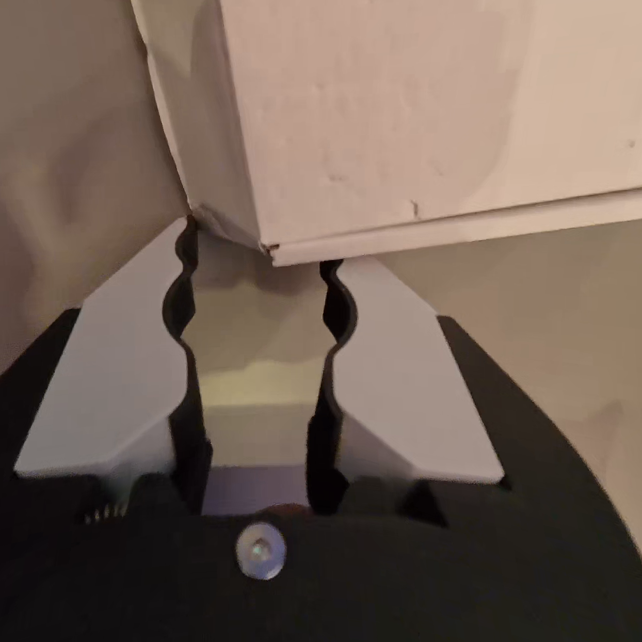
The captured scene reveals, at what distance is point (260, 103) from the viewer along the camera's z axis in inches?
3.31

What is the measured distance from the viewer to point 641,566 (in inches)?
2.52

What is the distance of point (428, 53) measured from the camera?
0.086 meters

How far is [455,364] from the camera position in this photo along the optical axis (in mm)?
87

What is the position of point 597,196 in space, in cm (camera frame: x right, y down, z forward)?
(6.4, -3.1, 10.7)

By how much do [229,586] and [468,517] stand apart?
3.3 cm

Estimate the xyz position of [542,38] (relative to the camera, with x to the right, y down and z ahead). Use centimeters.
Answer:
(4.6, -6.0, 8.9)

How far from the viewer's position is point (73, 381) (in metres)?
0.072

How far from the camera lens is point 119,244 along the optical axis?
150mm

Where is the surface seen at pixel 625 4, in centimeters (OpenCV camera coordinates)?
(6.2, -6.6, 8.8)

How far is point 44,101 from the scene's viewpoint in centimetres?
12.2

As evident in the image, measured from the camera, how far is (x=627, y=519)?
24.8 centimetres

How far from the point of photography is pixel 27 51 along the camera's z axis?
11.4cm

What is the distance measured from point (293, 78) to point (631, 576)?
9.6 cm

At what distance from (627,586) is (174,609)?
5.4 cm
